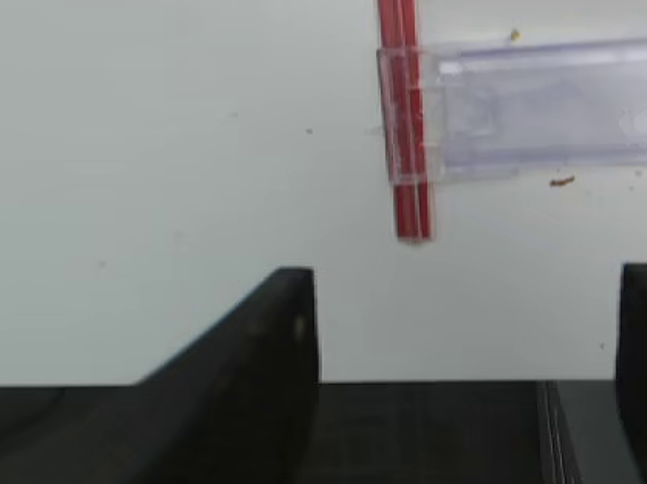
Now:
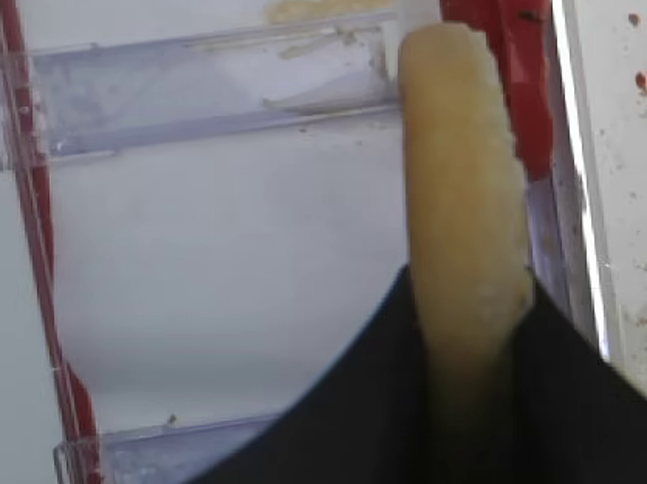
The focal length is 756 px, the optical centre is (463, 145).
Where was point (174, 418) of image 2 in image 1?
[518, 34]
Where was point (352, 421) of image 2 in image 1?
on the gripper
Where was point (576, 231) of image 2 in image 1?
out of view
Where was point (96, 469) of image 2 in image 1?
[416, 91]
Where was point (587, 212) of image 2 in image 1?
out of view
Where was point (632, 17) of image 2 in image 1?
out of view
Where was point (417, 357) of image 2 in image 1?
on the gripper
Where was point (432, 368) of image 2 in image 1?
on the gripper
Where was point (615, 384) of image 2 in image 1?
on the gripper
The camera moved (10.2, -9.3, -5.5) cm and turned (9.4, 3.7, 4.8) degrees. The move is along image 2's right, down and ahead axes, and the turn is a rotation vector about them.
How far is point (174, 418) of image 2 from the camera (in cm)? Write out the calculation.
Match in image 1: (518, 34)
Lens distortion: small
With the camera's turn undone = (518, 34) rotated by (-9.4, -3.7, -4.8) degrees = (465, 157)
Parallax in x = 465 − 174 = 291 px
Pixels from centre = 465 − 463 = 2 px
Depth = (focal length × move right − pixels from centre × move ahead) ÷ parallax = (756 × 10.2 − 2 × (-5.5)) ÷ 291 = (7711.2 − (-11)) ÷ 291 = 7722.2 ÷ 291 = 26.5 cm
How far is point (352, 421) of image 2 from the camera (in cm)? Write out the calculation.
Match in image 1: it moves with the camera, so can't triangulate
Depth by eye ≈ 7.4 cm
